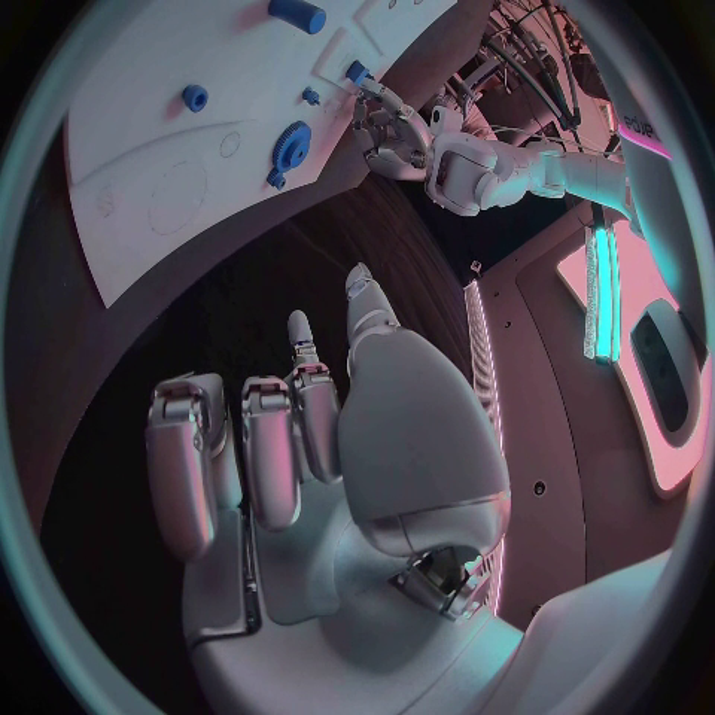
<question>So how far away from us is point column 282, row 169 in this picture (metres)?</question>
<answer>About 0.2 metres.</answer>
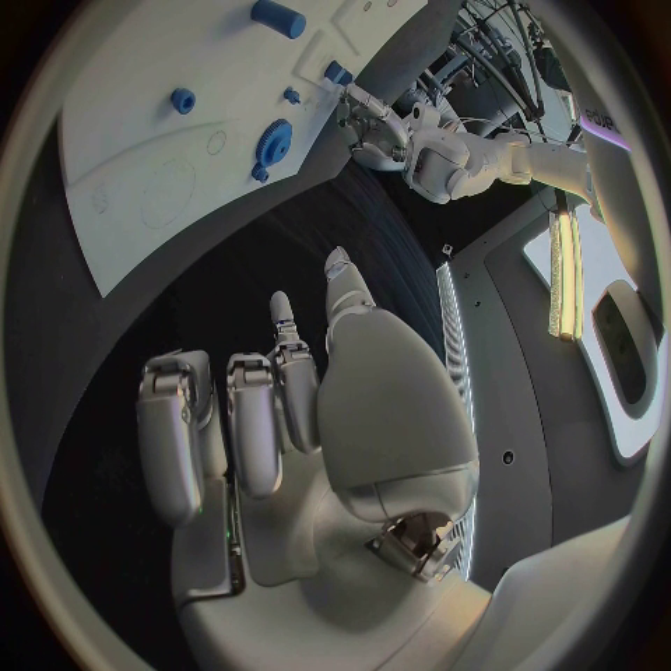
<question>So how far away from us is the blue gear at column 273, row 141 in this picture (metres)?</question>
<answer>About 0.2 metres.</answer>
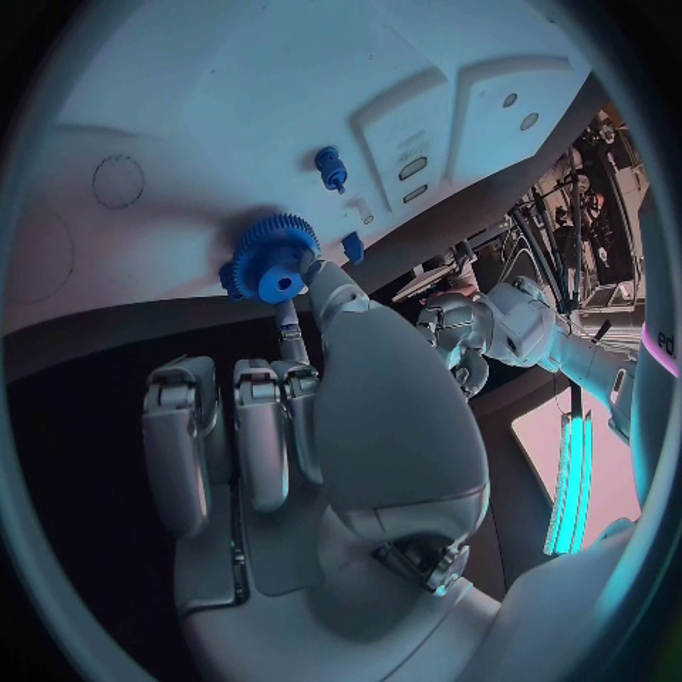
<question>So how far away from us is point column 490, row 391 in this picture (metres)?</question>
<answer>About 2.1 metres.</answer>
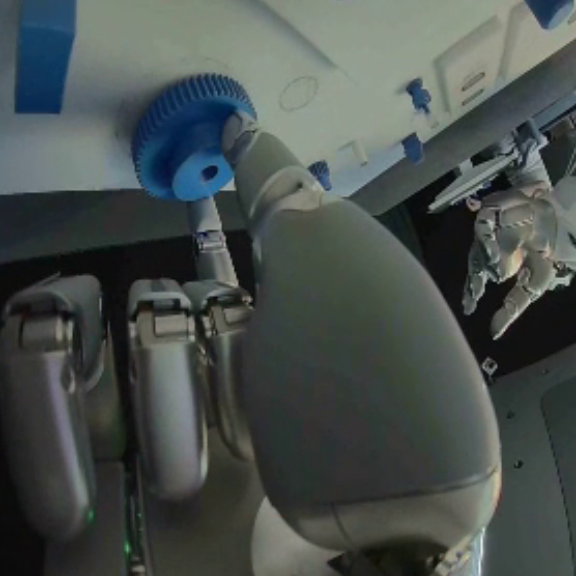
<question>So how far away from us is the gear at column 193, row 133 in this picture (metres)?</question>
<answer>About 0.1 metres.</answer>
